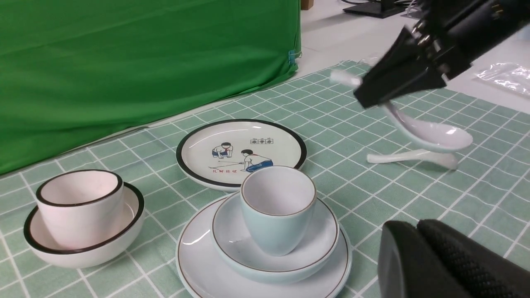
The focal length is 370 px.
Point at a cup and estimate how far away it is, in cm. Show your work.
Pixel: (278, 189)
Endpoints: (278, 166), (278, 255)
Size in the image = 255 - 166 = 89 px
Real size: about 9.1 cm
Depth = focal length * real size / size in the image = 370 * 9.1 / 89 = 37.8 cm
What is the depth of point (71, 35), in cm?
53.4
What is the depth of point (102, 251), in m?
0.351
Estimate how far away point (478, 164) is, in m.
0.572
